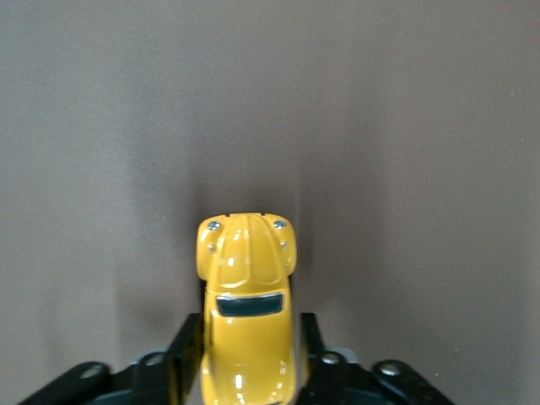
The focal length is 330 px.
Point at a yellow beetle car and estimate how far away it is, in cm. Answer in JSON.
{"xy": [246, 251], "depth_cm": 14.0}
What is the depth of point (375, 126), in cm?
17.2
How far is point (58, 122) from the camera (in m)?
0.149
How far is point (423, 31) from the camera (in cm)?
17.3
